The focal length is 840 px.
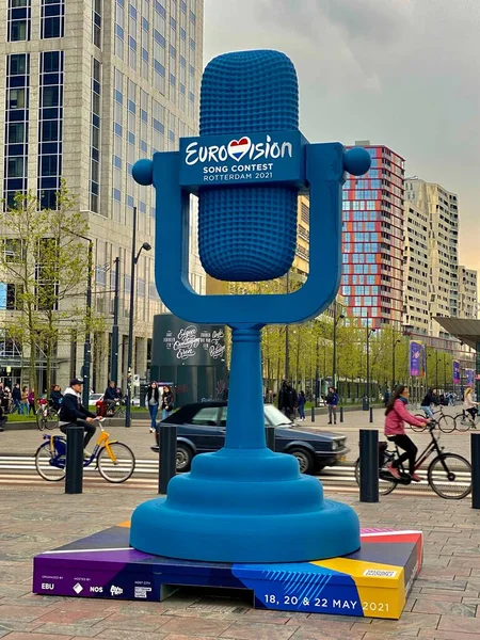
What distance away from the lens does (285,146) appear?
24.2ft

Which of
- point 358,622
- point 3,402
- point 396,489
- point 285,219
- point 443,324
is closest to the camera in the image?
point 358,622

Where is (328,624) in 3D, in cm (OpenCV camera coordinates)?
(60, 207, 568)

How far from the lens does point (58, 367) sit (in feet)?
209

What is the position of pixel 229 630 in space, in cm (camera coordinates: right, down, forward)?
(-7, 205, 551)

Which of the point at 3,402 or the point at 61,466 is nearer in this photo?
the point at 61,466

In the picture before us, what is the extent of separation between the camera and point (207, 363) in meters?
38.6

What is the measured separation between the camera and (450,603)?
629 centimetres

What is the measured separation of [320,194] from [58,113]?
61.9 m

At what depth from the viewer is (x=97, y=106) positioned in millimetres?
68125

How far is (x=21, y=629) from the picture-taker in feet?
18.0

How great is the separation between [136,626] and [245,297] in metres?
3.08

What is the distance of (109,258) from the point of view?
221ft

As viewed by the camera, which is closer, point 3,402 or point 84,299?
point 3,402

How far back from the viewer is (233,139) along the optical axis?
7496 millimetres

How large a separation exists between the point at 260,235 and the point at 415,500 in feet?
21.5

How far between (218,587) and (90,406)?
41.7 m

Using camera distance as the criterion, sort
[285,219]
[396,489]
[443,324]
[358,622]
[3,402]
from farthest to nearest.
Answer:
[443,324]
[3,402]
[396,489]
[285,219]
[358,622]

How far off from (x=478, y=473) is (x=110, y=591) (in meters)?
6.99

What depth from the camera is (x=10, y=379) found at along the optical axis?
6550 cm

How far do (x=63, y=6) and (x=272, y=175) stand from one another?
64965 millimetres

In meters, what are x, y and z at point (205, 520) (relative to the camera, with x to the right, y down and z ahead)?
(-0.27, 1.58, 6.62)

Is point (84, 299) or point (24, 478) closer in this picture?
point (24, 478)
